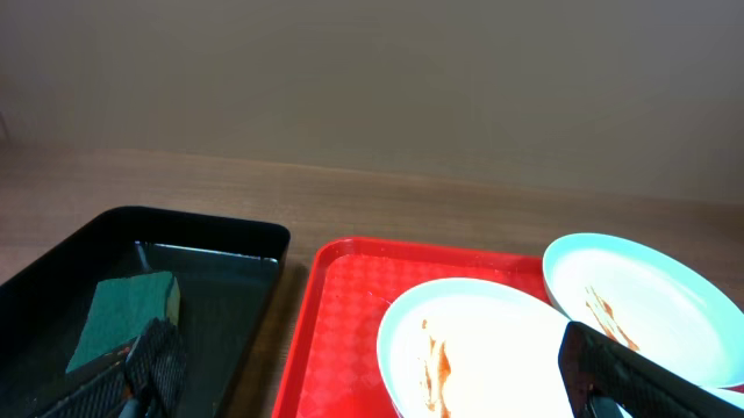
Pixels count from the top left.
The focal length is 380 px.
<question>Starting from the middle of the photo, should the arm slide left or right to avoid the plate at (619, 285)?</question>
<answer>left</answer>
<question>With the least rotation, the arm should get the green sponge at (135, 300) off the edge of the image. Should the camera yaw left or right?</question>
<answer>right</answer>
